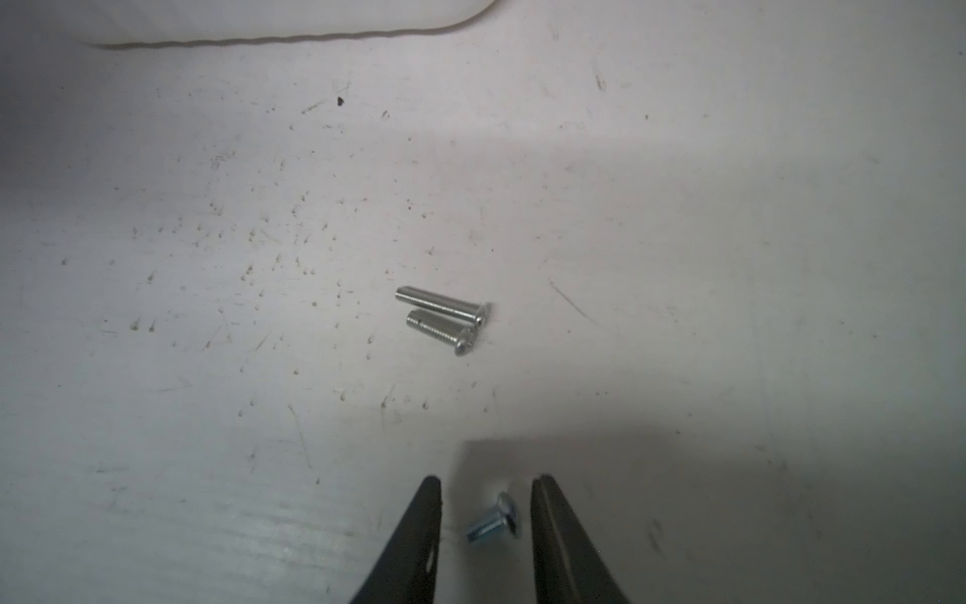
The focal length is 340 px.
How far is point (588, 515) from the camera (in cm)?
10.2
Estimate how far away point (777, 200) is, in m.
0.125
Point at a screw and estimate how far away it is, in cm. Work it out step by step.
Position in the image: (468, 311)
Endpoints: (396, 296), (487, 317)
Size in the image = sqrt((487 - 396)**2 + (317 - 296)**2) = 93 px
Real size ~ 3.3 cm
Depth = focal length * real size / size in the image = 340 * 3.3 / 93 = 12.1 cm
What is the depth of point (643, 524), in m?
0.101
